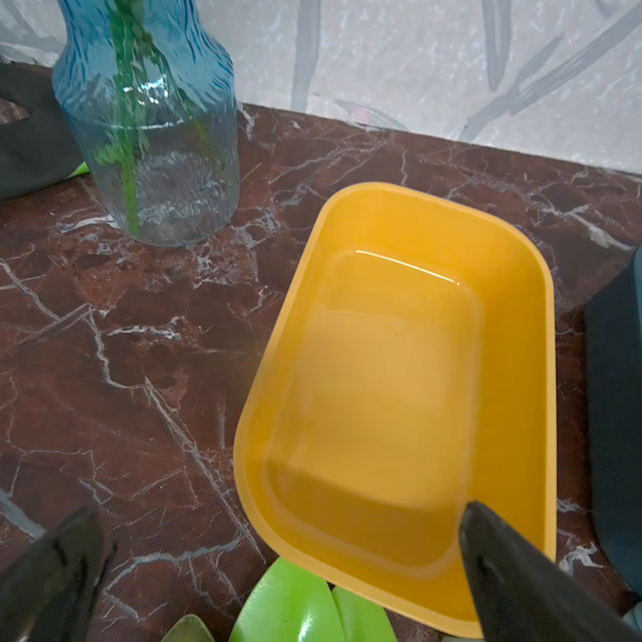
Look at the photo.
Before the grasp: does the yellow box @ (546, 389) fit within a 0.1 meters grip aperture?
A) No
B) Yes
A) No
